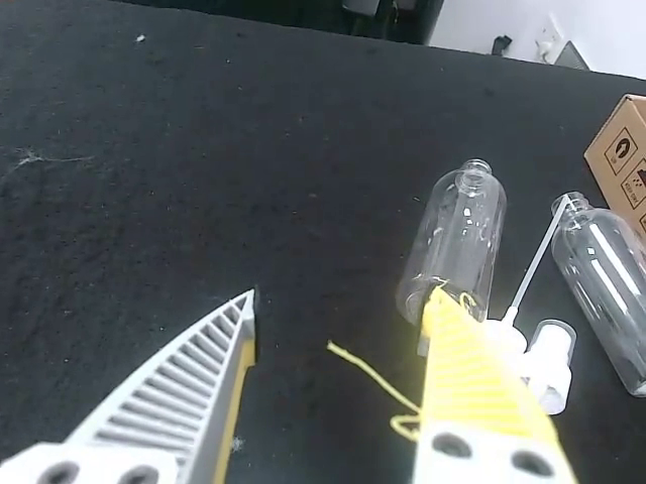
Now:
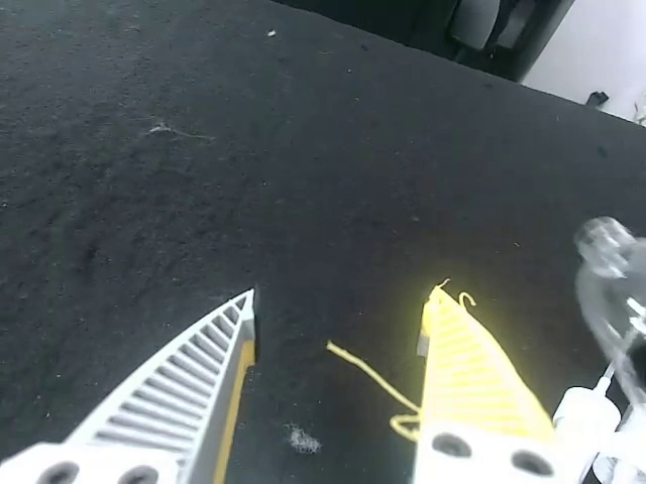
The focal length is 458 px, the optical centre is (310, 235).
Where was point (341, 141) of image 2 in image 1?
[229, 134]
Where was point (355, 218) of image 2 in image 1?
[253, 207]
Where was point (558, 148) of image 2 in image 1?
[445, 98]
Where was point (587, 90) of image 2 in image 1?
[490, 37]
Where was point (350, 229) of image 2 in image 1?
[249, 220]
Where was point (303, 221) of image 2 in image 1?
[199, 222]
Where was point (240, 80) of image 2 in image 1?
[113, 92]
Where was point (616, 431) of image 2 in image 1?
[527, 355]
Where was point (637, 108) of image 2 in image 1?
[538, 44]
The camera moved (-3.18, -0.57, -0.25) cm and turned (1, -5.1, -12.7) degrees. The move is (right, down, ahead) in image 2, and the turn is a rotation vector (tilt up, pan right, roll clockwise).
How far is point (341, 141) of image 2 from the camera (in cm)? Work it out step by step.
Match in image 1: (229, 134)
Lens distortion: small
With the camera's turn undone = (229, 134) rotated by (-1, 5.1, 12.7) degrees = (293, 133)
Disparity in x = 293 − 341 = -48 px
Pixels from centre = 293 − 310 = -17 px
Depth = (focal length × move right − pixels from centre × move ahead) / disparity = (458 × (-3.18) − (-17) × (-0.25)) / (-48) = (-1456.44 − 4.25) / (-48) = -1460.69 / (-48) = 30.4 cm
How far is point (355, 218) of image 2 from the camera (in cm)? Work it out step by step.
Match in image 1: (253, 207)
Lens distortion: small
With the camera's turn undone = (253, 207) rotated by (-1, 5.1, 12.7) degrees = (300, 208)
Disparity in x = 300 − 355 = -55 px
Pixels from centre = 300 − 310 = -10 px
Depth = (focal length × move right − pixels from centre × move ahead) / disparity = (458 × (-3.18) − (-10) × (-0.25)) / (-55) = (-1456.44 − 2.5) / (-55) = -1458.94 / (-55) = 26.5 cm
